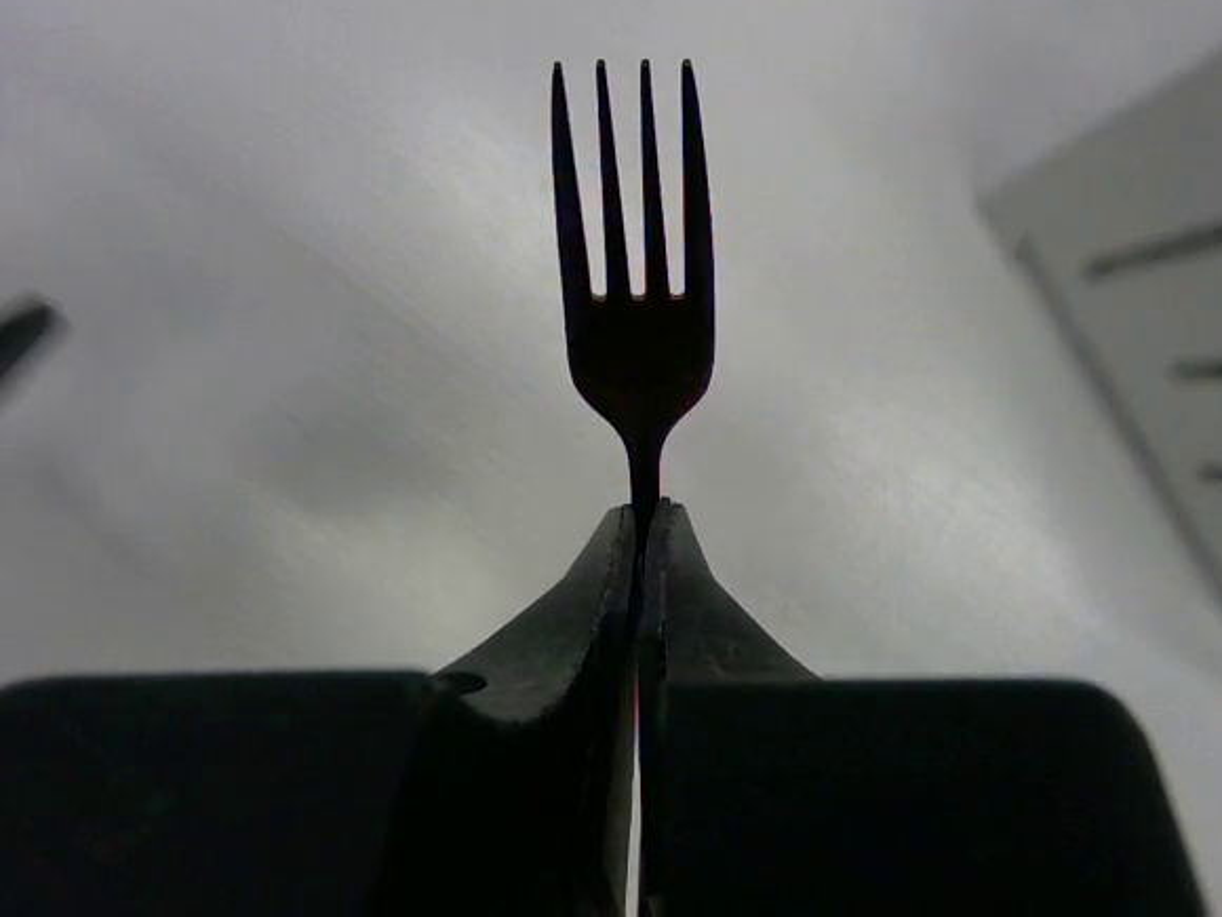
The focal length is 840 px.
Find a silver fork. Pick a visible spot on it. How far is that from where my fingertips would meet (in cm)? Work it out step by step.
Where the fingertips would meet: pixel (649, 524), depth ≈ 14.9 cm
Silver fork: pixel (639, 348), depth ≈ 13.4 cm
Forward = object depth - fingertip depth = 13.4 - 14.9 = -1.5 cm
Right of the fingertips ≈ -0.1 cm
Down from the fingertips ≈ -3.0 cm
Straight-line distance = √(forward² + right² + down²) = √((-1.5)² + (-0.1)² + (-3.0)²) = 3.4 cm
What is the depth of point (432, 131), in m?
0.239
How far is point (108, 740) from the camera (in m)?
0.032
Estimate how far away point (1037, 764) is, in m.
0.031
